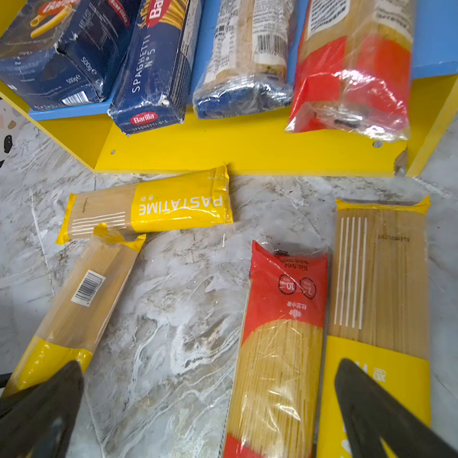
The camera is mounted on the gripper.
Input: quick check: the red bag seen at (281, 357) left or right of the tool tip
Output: Easy: right.
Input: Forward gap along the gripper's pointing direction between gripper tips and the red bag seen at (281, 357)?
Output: 0.10 m in the pointing direction.
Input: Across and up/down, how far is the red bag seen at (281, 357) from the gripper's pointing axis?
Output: Move 0.07 m to the right and 0.13 m down.
